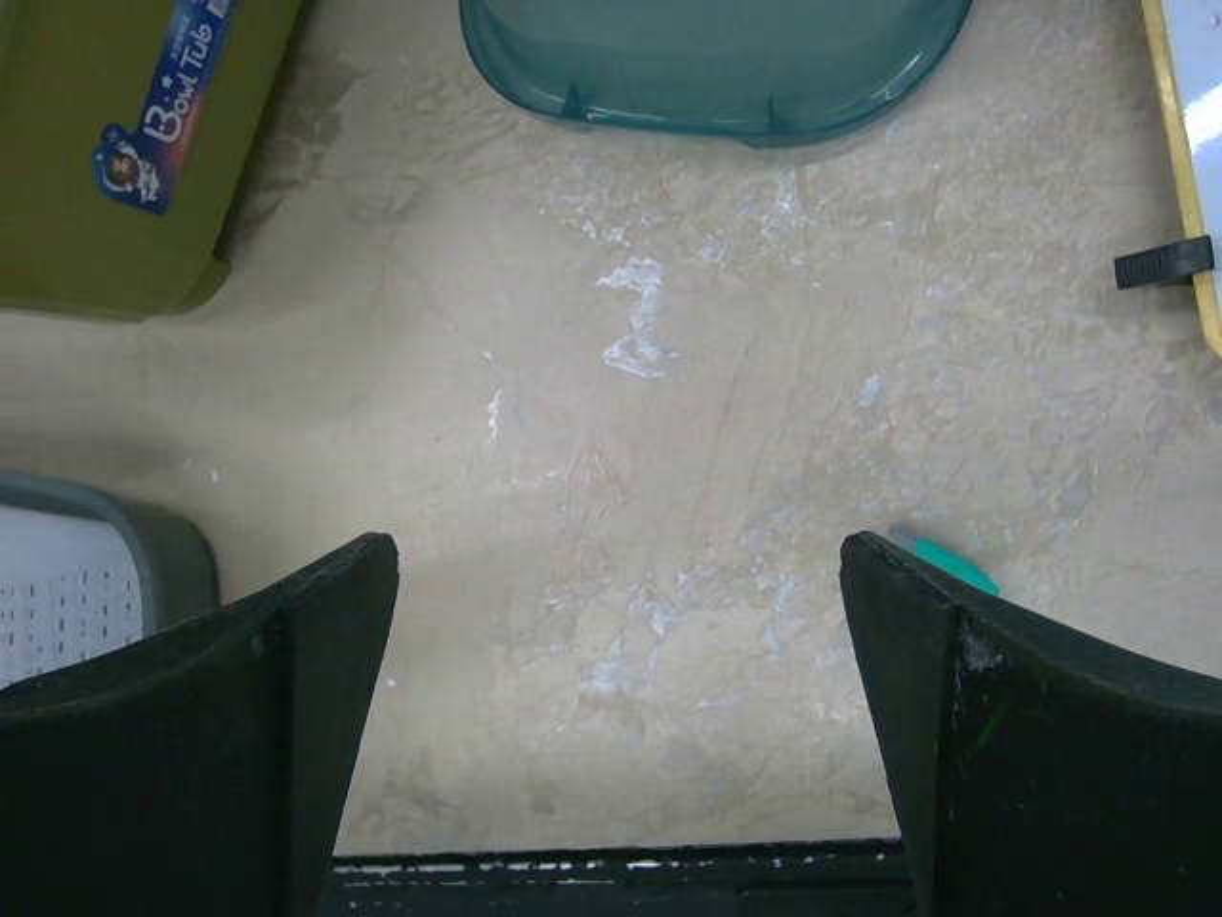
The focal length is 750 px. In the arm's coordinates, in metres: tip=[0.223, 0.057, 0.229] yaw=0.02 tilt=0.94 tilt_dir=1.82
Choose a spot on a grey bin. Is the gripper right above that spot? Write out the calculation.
Grey bin: at (104, 572)
Where the gripper would land: (758, 505)
Error right in the image ≈ -0.333 m
Error up in the image ≈ -0.035 m
Image right, in the arm's axes = (cos(yaw), sin(yaw)) = (cos(0.02), sin(0.02)) = (1.000, 0.020)
Image up, in the arm's axes = (-sin(yaw), cos(yaw)) = (-0.020, 1.000)
Move = error right × image right + error up × image up = -0.333 × (1.000, 0.020) + (-0.035) × (-0.020, 1.000) = (-0.332, -0.042) m
Goal = tip + move = (0.223, 0.057) + (-0.332, -0.042) = (-0.109, 0.015) m
Length of the move = √((-0.332)² + (-0.042)²) = 0.335 m
Lined up (within 0.02 m)? 0.335 ≥ 0.02, so no
